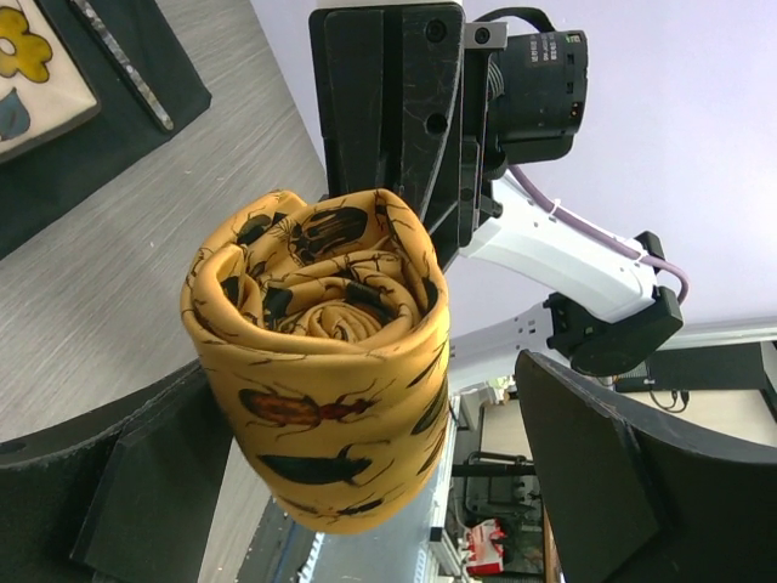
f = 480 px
- camera-to-flower-painted square plate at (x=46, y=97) distance: 12.9 inches
- left or right from the gripper to the flower-painted square plate: left
